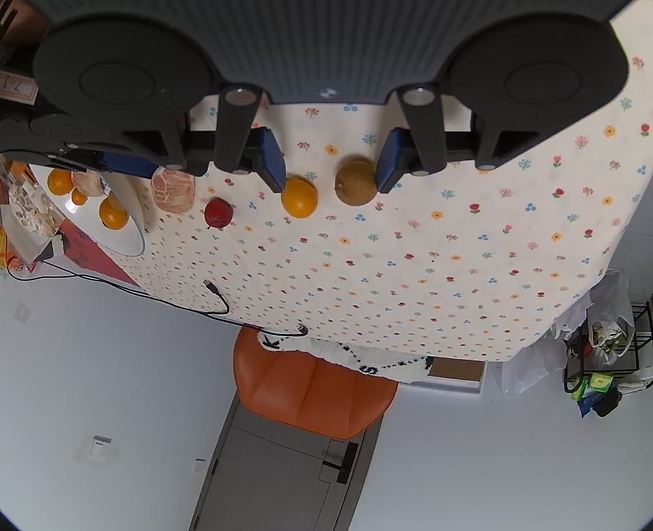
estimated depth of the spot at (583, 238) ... 15.8 cm
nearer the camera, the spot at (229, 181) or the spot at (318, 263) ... The spot at (229, 181)
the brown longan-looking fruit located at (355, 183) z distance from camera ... 16.5 cm
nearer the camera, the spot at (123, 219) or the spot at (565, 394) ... The spot at (123, 219)
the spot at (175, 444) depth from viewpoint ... 120.5 cm
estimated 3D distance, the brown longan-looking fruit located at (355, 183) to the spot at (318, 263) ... 13.6 cm
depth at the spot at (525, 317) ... 26.1 cm
